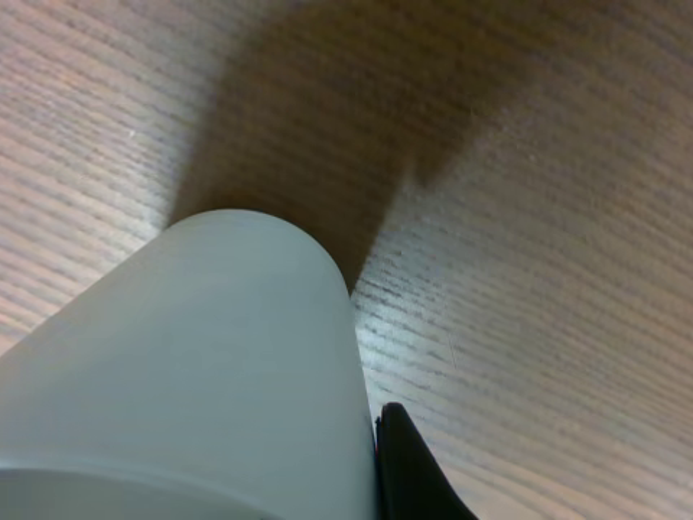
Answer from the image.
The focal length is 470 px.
1. depth from camera for the spot at <269, 312>
Use millimeters.
85
2. depth from camera for the spot at <595, 285>
Use millimeters.
124
3. depth from camera for the spot at <302, 337>
Use millimeters.
85
